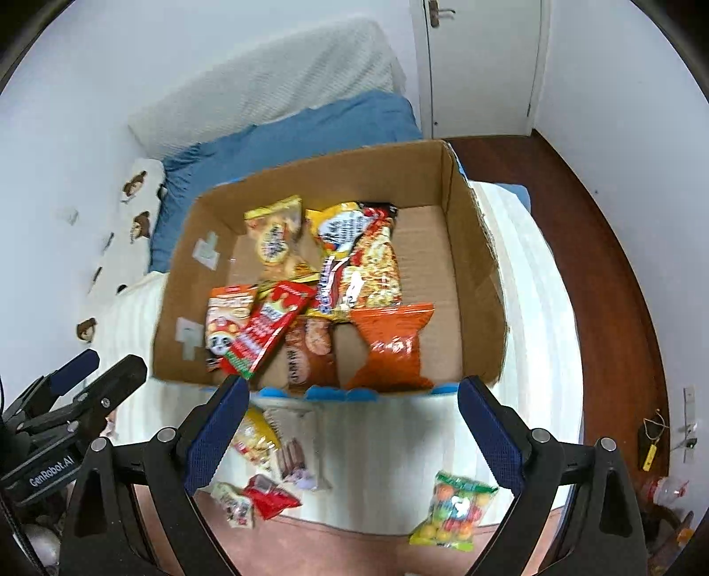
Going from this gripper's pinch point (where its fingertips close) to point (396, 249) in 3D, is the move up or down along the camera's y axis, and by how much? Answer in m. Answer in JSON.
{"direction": "up", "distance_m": 0.110}

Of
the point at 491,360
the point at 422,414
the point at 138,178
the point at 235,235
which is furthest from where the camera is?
the point at 138,178

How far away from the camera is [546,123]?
1327mm

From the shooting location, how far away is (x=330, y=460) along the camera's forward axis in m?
0.308

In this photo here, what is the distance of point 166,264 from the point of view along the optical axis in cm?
108.4

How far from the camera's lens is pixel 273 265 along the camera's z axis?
39.6 cm

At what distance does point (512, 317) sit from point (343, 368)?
0.236 meters

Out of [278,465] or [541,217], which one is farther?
[541,217]

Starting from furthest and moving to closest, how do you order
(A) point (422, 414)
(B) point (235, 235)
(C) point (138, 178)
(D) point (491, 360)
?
(C) point (138, 178) → (B) point (235, 235) → (A) point (422, 414) → (D) point (491, 360)

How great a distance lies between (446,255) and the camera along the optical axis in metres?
0.378

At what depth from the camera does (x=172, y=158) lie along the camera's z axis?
4.631 ft

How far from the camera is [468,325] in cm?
30.9

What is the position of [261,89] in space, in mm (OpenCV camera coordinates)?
(-592, -1364, 1323)

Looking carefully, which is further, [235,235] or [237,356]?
[235,235]

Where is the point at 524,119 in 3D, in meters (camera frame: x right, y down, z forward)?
(1.340, -1.393, 1.470)

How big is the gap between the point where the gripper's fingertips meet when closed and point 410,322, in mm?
192

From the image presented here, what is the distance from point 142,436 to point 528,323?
0.667 meters

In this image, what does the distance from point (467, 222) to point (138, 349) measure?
0.624 metres

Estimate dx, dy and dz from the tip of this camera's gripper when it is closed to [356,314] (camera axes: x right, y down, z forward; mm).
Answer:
(4, -17, 199)

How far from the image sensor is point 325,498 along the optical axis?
0.291m

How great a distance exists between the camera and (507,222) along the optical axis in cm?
38.3

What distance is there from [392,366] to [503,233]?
272mm

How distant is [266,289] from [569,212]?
1756 mm

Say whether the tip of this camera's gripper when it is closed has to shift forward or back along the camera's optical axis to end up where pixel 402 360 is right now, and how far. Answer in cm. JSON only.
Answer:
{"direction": "forward", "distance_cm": 16.8}

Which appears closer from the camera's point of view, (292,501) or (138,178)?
(292,501)

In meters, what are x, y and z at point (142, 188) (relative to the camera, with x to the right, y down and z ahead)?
(-1.234, -0.648, 1.167)
